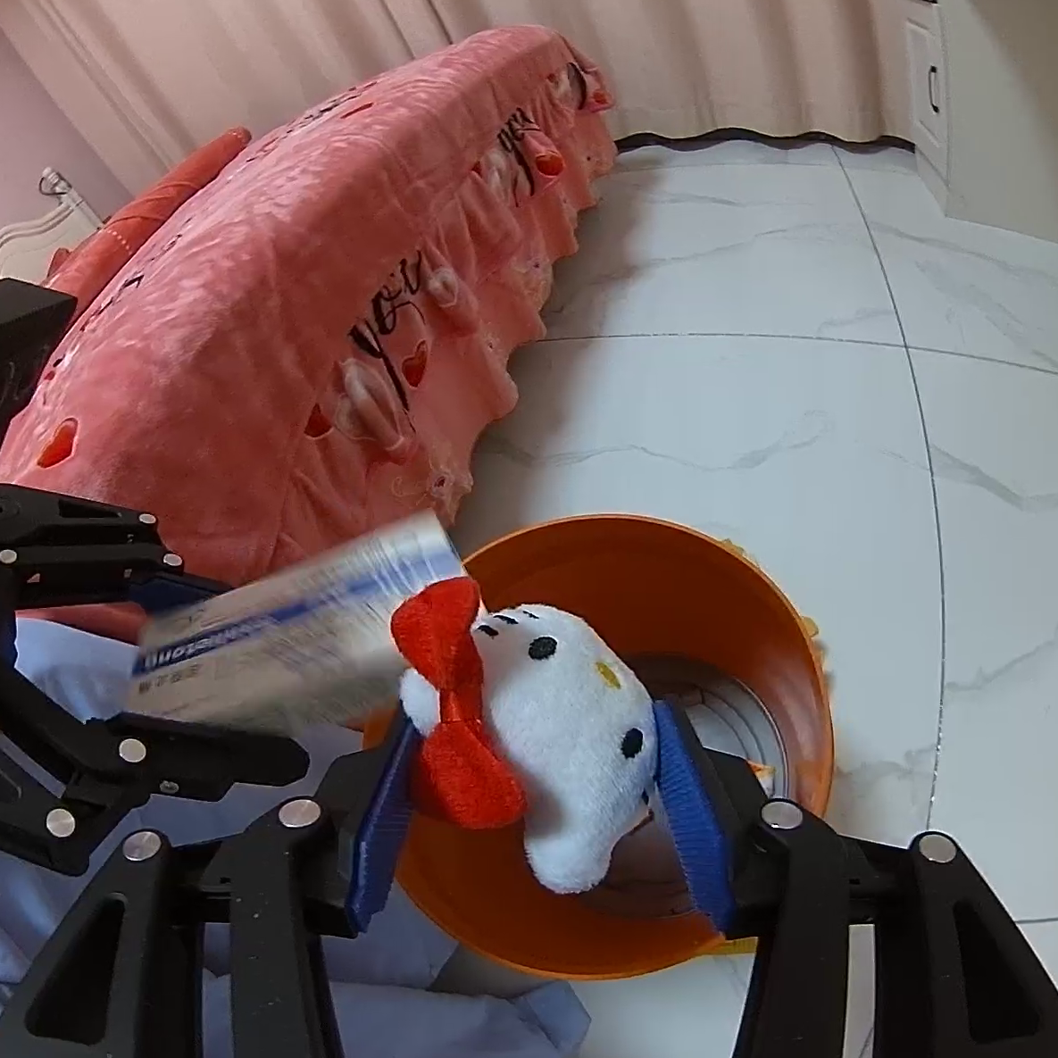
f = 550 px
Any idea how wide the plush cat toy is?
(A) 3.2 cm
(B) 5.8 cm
(B)
